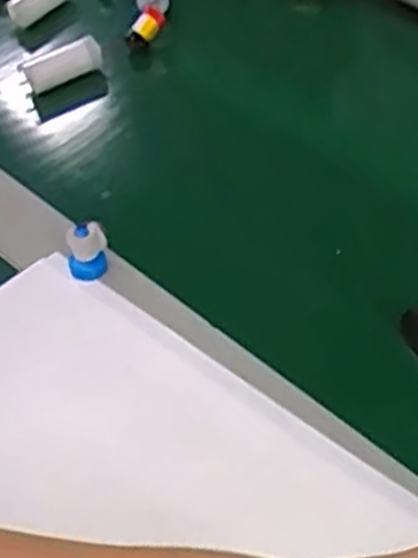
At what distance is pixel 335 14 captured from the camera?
0.63 m

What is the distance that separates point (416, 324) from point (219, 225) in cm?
40.7

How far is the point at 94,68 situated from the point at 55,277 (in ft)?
0.64

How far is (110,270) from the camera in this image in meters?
0.42

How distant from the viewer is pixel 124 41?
0.57m

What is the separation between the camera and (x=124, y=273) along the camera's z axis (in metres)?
0.42

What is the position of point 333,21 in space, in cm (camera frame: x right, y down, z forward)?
(8.9, -18.4, 63.7)

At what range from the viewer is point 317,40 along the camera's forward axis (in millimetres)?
659

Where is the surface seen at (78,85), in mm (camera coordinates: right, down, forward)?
(-85, -125, 565)

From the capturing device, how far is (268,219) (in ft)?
2.64

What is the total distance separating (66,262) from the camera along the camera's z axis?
0.42m

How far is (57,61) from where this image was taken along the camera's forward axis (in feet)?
1.81

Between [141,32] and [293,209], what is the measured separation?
283mm

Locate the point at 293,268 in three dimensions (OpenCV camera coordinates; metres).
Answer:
(0.082, -0.010, 0.844)

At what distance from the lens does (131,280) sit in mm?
418
